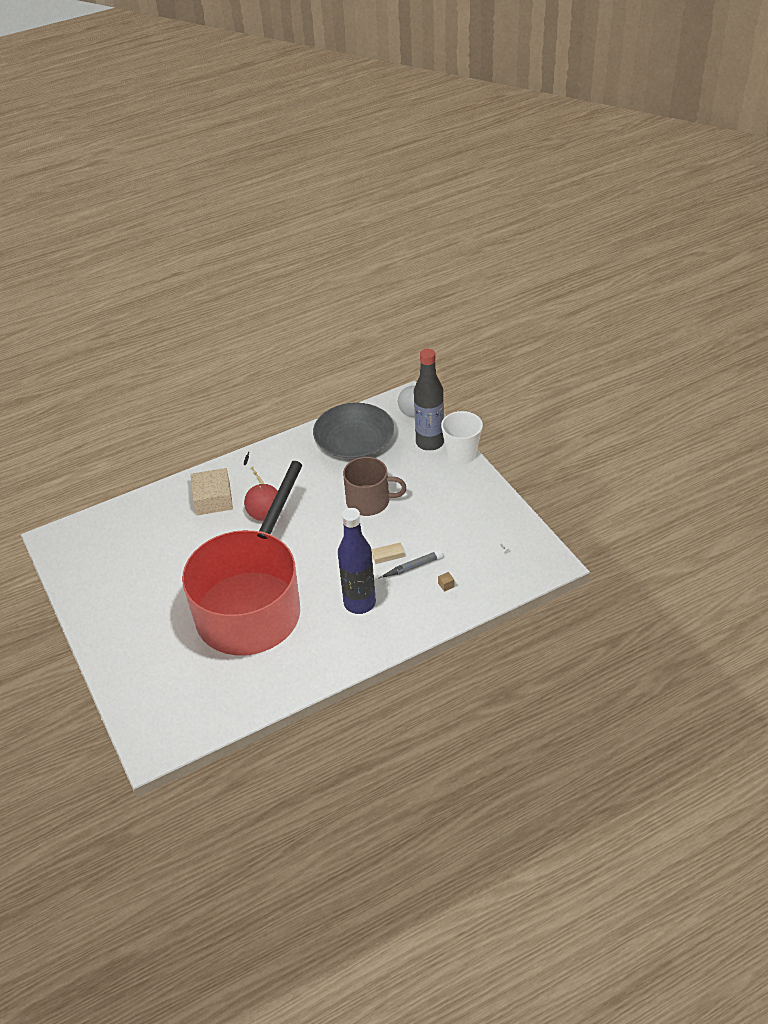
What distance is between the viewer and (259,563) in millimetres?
2113

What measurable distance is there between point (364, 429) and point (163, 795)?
1005mm

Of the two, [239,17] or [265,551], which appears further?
[239,17]

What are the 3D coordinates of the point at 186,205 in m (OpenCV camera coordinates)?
(-0.788, -1.223, 4.515)

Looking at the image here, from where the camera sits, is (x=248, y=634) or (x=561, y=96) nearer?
(x=248, y=634)

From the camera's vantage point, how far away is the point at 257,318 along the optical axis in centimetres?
396.2

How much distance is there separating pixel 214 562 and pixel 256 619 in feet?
0.64

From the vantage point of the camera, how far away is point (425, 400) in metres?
2.25

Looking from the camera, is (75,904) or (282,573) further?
(75,904)

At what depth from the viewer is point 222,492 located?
87.86 inches

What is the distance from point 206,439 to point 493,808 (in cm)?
153.2

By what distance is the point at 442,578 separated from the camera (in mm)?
2076

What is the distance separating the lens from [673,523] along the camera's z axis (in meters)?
3.19

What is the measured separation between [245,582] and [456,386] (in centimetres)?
169.9

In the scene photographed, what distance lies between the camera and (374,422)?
7.871 ft

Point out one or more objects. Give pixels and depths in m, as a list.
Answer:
- bowl [353,430]: 2.399 m
- box [211,491]: 2.235 m

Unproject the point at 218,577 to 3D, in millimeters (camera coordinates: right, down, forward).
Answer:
(-309, 122, 2112)

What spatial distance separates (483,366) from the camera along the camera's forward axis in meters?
3.72
